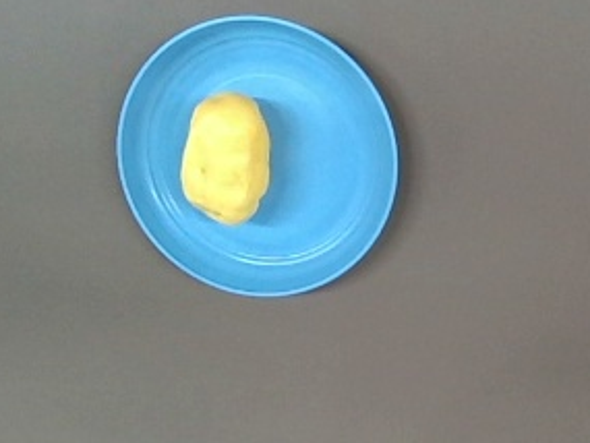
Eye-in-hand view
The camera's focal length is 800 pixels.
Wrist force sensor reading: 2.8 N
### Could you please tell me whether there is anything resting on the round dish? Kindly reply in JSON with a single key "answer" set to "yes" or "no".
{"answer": "yes"}

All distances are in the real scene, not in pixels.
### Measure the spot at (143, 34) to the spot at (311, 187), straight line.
15.8 cm.

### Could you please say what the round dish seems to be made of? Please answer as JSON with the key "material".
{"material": "seems to be smooth, glossy plastic or glazed ceramic"}

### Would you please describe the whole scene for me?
A round blue plate sits on a plain grey surface, seen from above. On the left part of the plate lies a lumpy, oblong yellow object that looks like a potato. The rest of the surface appears empty.

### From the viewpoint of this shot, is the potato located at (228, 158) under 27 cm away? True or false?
False.

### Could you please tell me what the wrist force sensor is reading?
The wrist force sensor is reading 2.8 N.

